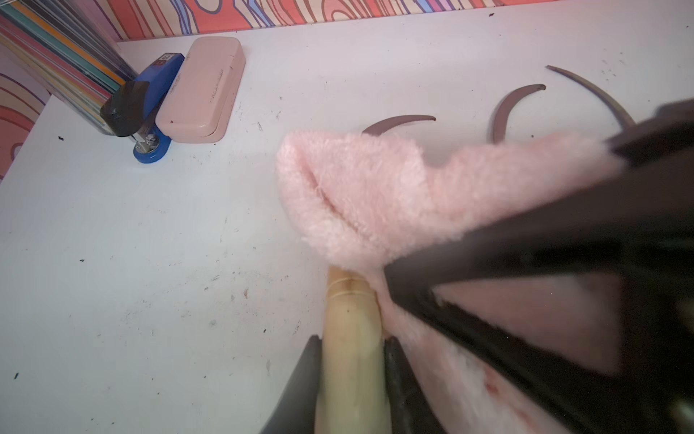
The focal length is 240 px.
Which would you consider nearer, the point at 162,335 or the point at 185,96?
the point at 162,335

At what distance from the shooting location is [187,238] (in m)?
0.253

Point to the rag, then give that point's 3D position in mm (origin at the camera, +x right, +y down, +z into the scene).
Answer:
(375, 195), at (9, -5, 76)

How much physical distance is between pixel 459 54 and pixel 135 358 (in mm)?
519

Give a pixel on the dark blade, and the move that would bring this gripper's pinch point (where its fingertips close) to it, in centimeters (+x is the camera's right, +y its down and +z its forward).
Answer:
(401, 120), offset (6.9, -16.3, 22.0)

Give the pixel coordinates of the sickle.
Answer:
(349, 308)

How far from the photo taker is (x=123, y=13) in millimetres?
397

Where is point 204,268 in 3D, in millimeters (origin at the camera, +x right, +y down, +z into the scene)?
(-141, 51, 239)

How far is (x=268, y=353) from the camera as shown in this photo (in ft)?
0.680

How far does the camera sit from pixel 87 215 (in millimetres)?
266

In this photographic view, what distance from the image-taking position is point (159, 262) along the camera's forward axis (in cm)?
24.3

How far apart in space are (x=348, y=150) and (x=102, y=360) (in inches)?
11.07

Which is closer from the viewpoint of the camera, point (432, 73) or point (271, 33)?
point (432, 73)

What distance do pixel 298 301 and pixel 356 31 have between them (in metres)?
0.400

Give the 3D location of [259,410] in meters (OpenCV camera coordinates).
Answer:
(-0.070, 0.145, 0.191)

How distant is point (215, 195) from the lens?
0.899 feet

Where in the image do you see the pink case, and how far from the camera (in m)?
[202,89], 0.303 m

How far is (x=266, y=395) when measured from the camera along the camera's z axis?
19.5 cm

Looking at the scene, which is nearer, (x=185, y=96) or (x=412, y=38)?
(x=185, y=96)

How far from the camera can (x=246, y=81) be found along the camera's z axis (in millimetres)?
353

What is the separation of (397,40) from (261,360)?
17.49 inches
